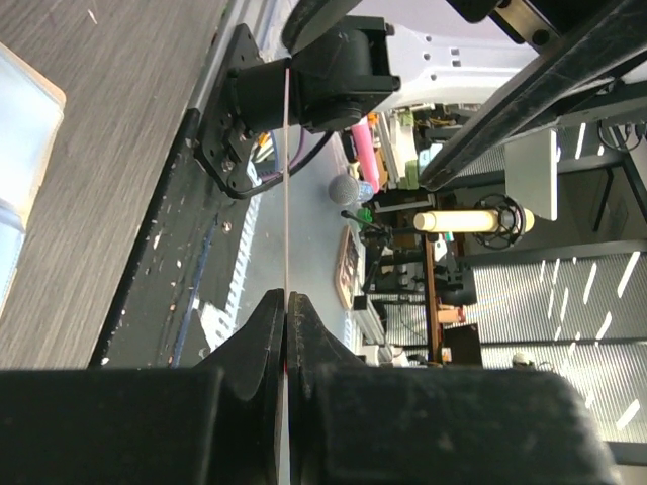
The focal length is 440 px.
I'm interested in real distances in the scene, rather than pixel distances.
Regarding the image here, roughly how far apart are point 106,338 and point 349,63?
275 millimetres

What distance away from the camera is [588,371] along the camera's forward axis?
343.5cm

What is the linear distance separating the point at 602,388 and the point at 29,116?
4026 mm

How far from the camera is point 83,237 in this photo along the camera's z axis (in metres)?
0.23

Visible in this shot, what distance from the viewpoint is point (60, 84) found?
23.1 cm

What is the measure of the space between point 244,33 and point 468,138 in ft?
1.32

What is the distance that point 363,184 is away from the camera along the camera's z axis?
2.529ft

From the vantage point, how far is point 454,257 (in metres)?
3.30

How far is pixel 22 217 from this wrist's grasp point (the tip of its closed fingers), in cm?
13.9

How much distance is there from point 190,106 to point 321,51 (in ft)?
0.39

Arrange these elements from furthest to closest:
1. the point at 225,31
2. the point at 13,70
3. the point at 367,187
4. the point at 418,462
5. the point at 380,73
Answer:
the point at 367,187
the point at 225,31
the point at 380,73
the point at 13,70
the point at 418,462

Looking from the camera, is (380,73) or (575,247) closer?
(380,73)

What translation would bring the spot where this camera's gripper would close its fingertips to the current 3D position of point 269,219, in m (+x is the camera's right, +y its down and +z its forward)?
(-0.046, -0.044, 0.332)

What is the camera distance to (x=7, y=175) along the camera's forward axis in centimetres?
18.7

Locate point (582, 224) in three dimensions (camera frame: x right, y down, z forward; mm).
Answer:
(2345, -160, 4126)

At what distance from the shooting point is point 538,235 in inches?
162.00

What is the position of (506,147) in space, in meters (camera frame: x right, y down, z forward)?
(0.437, -0.229, 1.078)

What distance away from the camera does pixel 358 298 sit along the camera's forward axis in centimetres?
79.6

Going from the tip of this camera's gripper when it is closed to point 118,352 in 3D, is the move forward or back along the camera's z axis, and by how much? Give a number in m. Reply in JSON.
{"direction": "forward", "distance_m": 0.101}

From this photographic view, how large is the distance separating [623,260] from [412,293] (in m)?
1.73

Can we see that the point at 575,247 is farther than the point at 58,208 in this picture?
Yes

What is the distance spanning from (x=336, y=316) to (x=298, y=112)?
1.233ft

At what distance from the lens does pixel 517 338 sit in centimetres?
361.8

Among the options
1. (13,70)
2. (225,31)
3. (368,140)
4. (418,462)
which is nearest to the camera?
(418,462)

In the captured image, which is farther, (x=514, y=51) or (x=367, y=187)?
(x=367, y=187)

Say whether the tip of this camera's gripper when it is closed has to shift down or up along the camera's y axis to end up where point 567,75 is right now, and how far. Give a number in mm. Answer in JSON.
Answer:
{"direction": "up", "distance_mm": 63}

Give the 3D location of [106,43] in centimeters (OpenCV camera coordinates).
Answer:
(-14.0, -12.8, 27.0)
